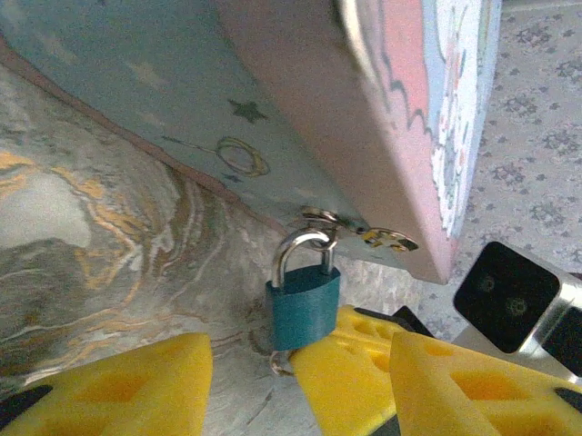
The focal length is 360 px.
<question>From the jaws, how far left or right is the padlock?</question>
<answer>My estimate is 0.1 centimetres to the right.</answer>
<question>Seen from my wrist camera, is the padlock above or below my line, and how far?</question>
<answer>0.2 centimetres up in the wrist view.</answer>
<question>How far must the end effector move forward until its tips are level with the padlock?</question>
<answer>That'd be 2.2 centimetres.</answer>
